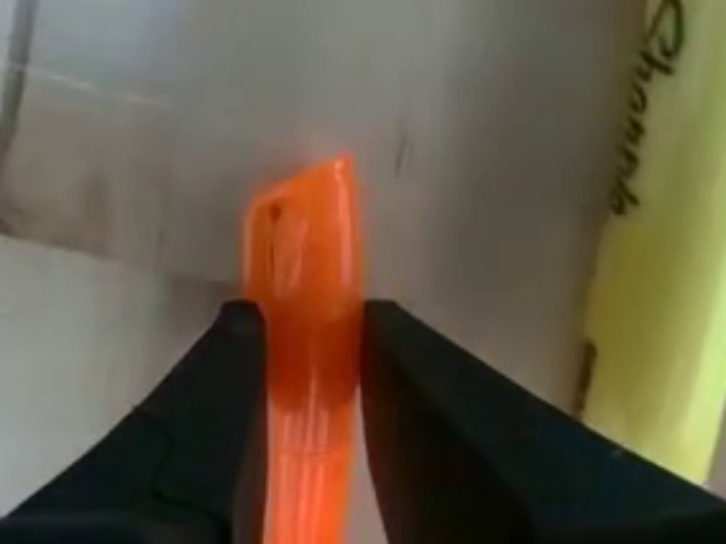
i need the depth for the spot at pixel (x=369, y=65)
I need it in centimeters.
About 10.2 centimeters

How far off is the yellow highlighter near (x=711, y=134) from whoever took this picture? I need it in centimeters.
About 9.6 centimeters

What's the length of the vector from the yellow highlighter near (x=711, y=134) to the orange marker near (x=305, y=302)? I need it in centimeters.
About 5.0 centimeters

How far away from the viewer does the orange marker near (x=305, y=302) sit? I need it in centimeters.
About 10.5 centimeters

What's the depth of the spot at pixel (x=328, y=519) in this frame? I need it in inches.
About 4.6 inches

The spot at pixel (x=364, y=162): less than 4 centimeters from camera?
No

